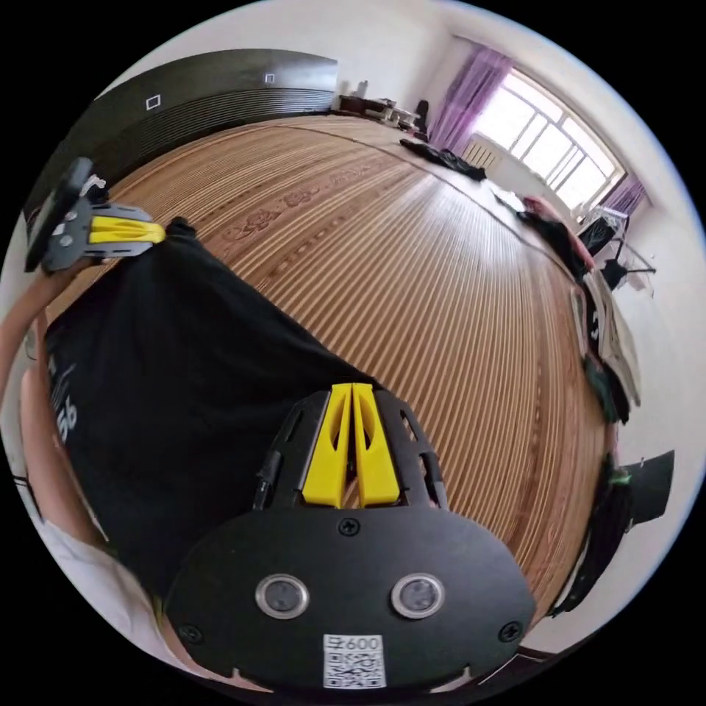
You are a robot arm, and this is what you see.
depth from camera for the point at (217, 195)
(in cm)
27.8
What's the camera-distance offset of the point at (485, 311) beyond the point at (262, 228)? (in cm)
4.6
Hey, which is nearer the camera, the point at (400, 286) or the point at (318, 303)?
point at (318, 303)
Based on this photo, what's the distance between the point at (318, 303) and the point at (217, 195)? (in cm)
33.7
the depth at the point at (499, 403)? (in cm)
24.9
